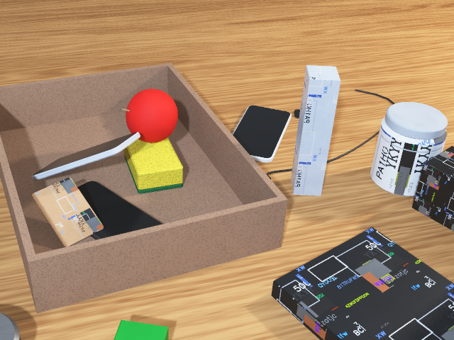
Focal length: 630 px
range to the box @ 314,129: 81.7 cm
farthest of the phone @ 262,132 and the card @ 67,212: The phone
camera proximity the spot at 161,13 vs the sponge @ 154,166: The sponge @ 154,166
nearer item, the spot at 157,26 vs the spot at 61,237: The spot at 61,237
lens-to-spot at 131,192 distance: 85.8 cm
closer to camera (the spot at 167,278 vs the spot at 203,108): The spot at 167,278
